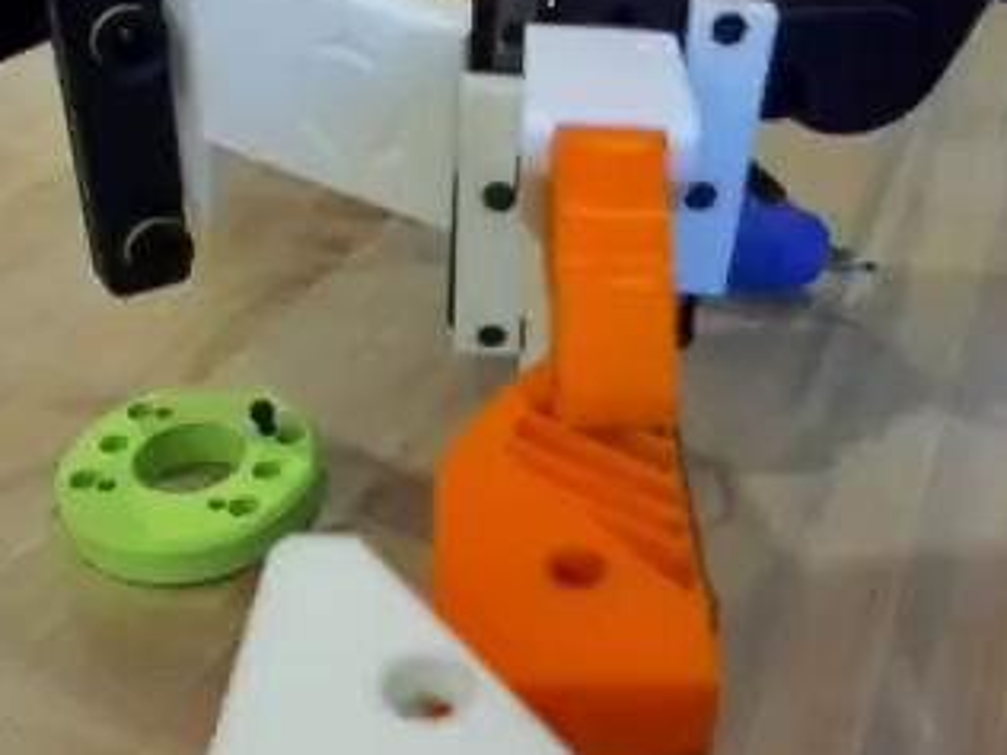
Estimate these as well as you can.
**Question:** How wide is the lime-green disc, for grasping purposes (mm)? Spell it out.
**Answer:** Eighty-seven millimetres

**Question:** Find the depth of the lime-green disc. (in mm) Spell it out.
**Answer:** Four hundred twenty-two millimetres

